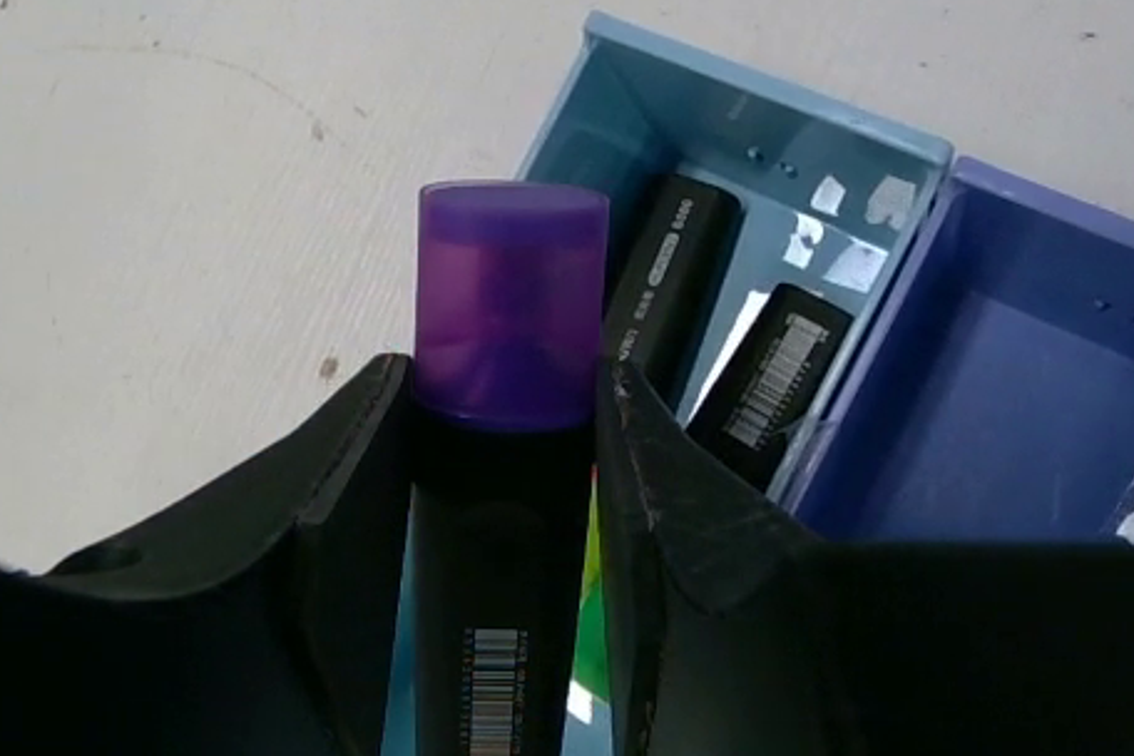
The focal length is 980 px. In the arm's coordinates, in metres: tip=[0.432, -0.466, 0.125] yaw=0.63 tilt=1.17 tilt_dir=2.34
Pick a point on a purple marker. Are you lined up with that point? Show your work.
Purple marker: at (513, 252)
Spot straight below the gripper: (505, 382)
Error right in the image ≈ 0.008 m
Error up in the image ≈ 0.014 m
Image right, in the arm's axes = (cos(yaw), sin(yaw)) = (cos(0.63), sin(0.63)) = (0.808, 0.589)
Image up, in the arm's axes = (-sin(yaw), cos(yaw)) = (-0.589, 0.808)
Move = error right * image right + error up * image up = 0.008 * (0.808, 0.589) + 0.014 * (-0.589, 0.808) = (-0.002, 0.016) m
New position = tip + move = (0.432, -0.466) + (-0.002, 0.016) = (0.430, -0.450) m
Distance to move = sqrt((-0.002)^2 + 0.016^2) = 0.016 m
Lined up (within 0.02 m)? 0.016 < 0.02, so yes
